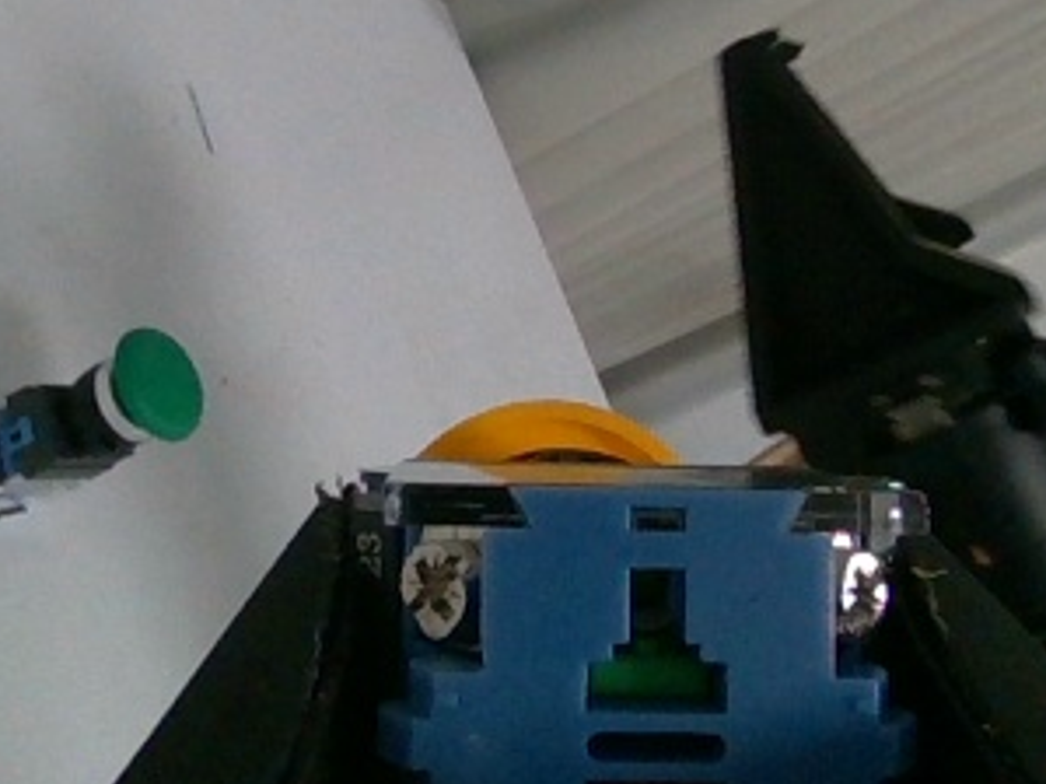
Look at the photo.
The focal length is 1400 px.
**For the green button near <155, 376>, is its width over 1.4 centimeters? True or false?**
true

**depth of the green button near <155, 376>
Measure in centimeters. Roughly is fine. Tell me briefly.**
Depth: 44 centimeters.

